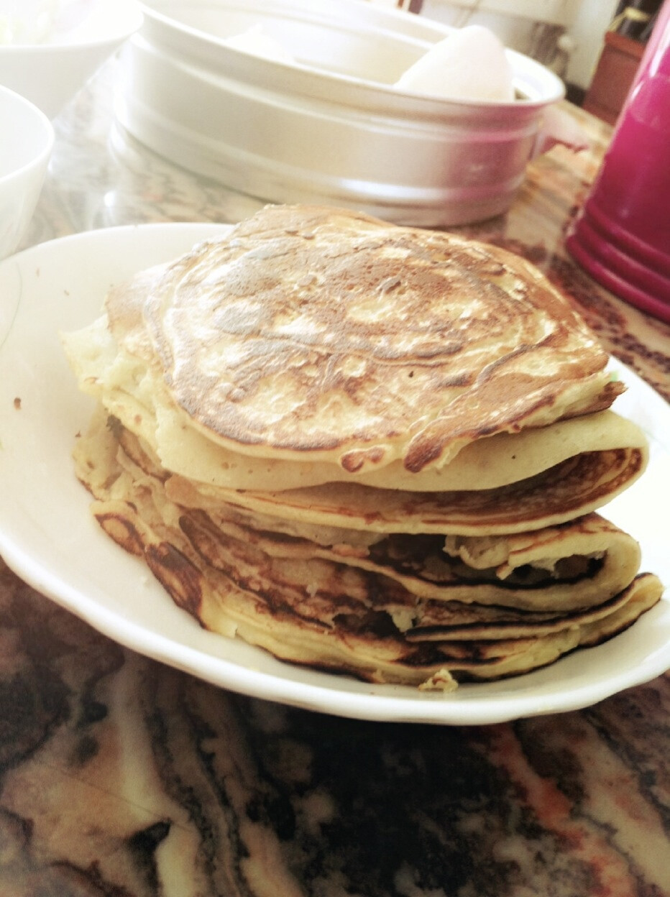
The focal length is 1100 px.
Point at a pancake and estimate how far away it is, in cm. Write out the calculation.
Location: (369, 590)
Edges: (100, 523), (624, 626)
Apparent span = √((624 − 100)² + (626 − 523)²) = 534 px
Actual span ≈ 14.5 cm
Depth = focal length × actual span ÷ apparent span = 1100 × 14.5 ÷ 534 = 29.9 cm
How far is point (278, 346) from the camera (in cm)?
30.3
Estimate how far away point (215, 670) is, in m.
0.252
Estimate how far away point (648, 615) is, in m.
0.305
